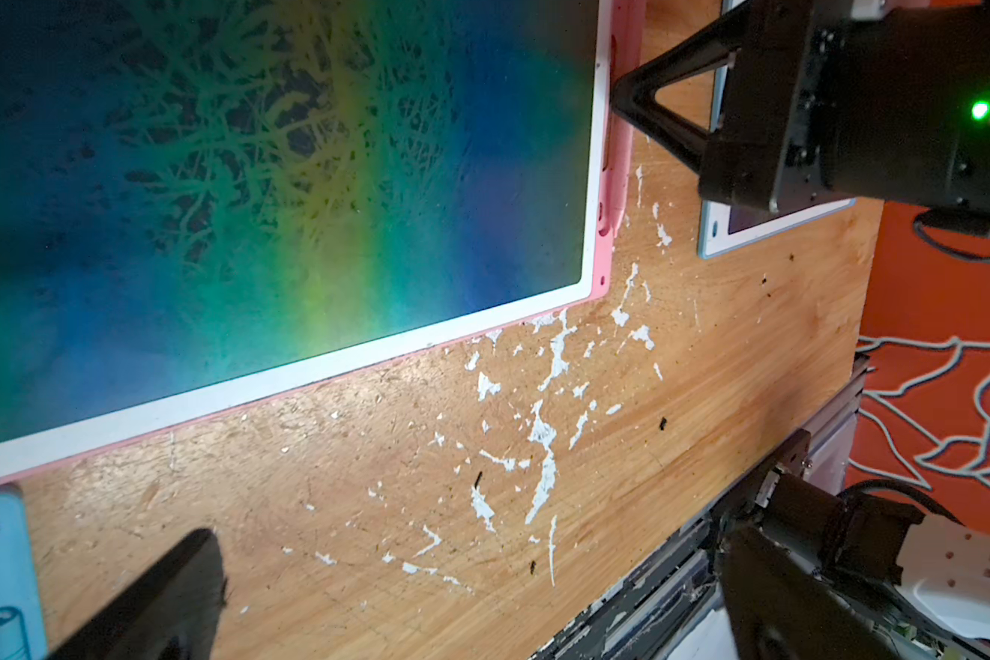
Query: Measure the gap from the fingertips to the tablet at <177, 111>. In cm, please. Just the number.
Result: 13.2
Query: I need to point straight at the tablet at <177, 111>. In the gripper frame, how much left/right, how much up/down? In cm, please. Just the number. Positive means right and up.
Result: -8.2, 6.2
